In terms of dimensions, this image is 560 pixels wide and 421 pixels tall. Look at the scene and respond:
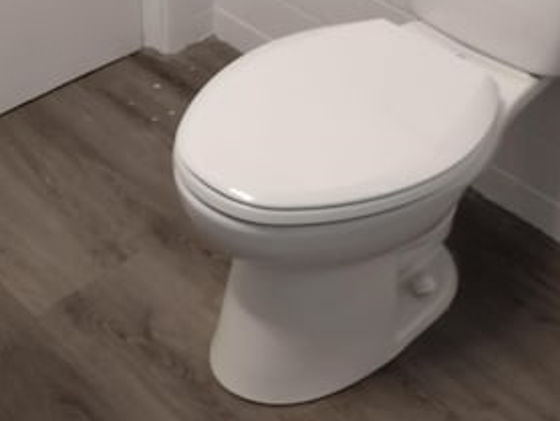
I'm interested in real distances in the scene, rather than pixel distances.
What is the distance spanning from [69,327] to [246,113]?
51cm

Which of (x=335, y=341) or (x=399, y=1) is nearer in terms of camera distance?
(x=335, y=341)

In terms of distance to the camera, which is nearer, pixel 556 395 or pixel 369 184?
pixel 369 184

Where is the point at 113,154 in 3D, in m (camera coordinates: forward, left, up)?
(1.81, 0.33, 0.11)

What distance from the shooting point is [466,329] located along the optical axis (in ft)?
5.07

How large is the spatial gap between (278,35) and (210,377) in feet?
2.73

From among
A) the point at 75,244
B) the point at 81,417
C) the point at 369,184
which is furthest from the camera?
the point at 75,244

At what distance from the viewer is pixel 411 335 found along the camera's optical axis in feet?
4.92

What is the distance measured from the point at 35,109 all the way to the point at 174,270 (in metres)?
0.55

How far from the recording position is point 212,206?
114cm

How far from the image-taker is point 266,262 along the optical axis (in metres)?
1.21

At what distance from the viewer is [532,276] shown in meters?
1.64

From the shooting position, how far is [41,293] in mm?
1534

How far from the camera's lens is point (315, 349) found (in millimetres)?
1374

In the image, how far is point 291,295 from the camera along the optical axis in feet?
4.30

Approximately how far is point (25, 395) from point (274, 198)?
55 centimetres

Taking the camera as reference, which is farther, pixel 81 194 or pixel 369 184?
pixel 81 194

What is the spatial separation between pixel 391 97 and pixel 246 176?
246 millimetres

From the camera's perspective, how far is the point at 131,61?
2.05 m

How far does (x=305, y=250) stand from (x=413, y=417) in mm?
390

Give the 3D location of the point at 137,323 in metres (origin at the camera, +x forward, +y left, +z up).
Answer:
(1.50, 0.23, -0.18)

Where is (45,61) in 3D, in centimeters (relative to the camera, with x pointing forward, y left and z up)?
(190, 49, 31)

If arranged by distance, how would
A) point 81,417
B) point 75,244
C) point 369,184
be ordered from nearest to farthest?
point 369,184, point 81,417, point 75,244
